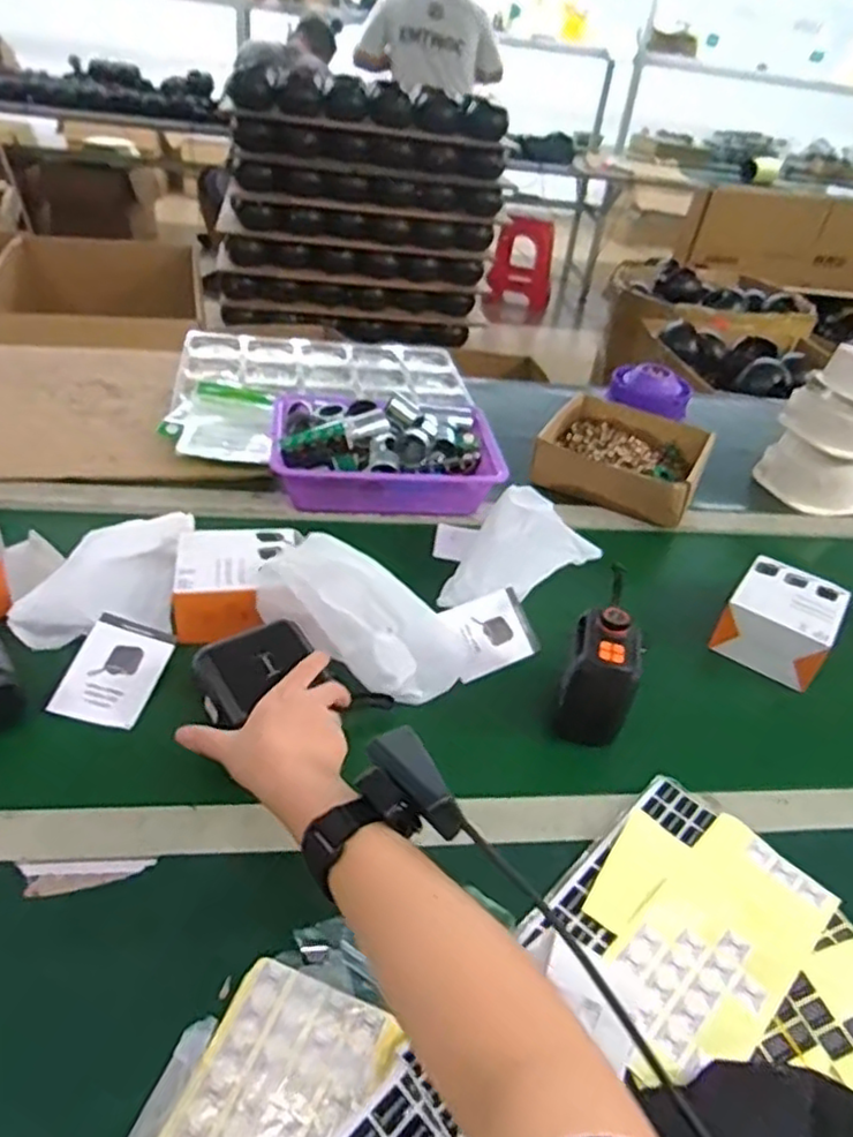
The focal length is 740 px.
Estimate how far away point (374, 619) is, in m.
0.635
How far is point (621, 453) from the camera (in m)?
0.978
